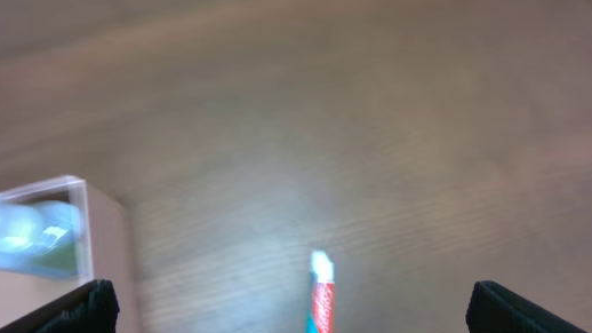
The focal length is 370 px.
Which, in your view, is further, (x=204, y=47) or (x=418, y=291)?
(x=204, y=47)

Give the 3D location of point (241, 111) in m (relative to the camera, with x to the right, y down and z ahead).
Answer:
(-0.072, -0.072, 0.487)

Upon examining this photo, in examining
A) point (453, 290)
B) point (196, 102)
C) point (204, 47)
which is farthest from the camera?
point (204, 47)

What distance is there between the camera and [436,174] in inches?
18.05

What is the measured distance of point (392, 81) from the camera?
0.506 meters

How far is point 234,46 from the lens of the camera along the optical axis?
0.525m

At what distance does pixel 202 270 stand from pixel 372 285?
0.188 meters

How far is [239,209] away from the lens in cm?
43.8

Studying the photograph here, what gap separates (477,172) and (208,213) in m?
0.330

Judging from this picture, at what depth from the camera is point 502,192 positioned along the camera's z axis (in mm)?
451

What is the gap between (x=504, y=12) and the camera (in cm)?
55.3

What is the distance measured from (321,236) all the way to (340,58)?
250 millimetres

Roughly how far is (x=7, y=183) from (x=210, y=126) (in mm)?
259

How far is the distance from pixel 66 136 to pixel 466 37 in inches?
22.25

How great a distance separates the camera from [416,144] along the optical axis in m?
0.472

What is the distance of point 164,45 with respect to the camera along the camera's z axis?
0.524 meters

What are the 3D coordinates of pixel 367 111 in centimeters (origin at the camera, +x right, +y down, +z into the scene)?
(9.3, -7.2, 48.9)

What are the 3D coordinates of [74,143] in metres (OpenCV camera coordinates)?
(-0.284, -0.029, 0.466)

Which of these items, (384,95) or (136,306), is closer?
(136,306)

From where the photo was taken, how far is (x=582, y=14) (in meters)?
0.552

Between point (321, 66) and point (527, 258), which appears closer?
point (527, 258)

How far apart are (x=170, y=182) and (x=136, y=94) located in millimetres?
140

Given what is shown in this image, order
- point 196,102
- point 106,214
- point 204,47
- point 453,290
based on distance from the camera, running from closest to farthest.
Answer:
point 106,214
point 453,290
point 196,102
point 204,47
